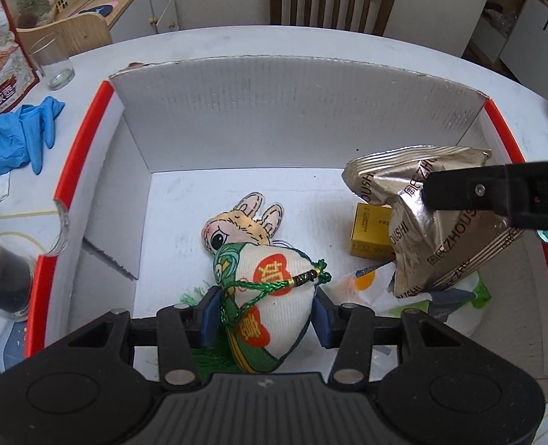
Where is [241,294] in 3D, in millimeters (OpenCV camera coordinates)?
(-15, 35, 134)

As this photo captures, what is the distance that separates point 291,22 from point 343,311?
1.04 m

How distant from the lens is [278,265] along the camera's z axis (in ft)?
0.45

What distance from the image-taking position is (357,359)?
67mm

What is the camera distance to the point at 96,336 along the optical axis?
0.07 metres

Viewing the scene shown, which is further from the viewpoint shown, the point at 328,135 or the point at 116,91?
the point at 328,135

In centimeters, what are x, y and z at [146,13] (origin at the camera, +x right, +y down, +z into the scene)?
(-30.3, -50.8, 50.9)

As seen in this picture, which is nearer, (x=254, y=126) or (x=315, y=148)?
(x=254, y=126)

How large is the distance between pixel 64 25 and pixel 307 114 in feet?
1.51

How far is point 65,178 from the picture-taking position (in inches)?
4.43

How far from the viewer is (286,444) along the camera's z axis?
0.04m

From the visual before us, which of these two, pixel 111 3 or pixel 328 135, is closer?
pixel 328 135

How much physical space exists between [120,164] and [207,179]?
0.08 metres

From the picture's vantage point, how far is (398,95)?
0.18 meters

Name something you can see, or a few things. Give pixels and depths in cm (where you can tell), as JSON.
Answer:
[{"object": "yellow box", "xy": [370, 231], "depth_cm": 19.0}, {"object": "sachet", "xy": [272, 306], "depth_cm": 12.8}, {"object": "foil bag", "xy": [433, 233], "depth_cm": 12.8}, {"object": "green tassel", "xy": [214, 360]}]

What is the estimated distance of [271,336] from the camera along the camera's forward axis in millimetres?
127

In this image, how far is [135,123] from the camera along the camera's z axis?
185 millimetres

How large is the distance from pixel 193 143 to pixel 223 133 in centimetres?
2.6
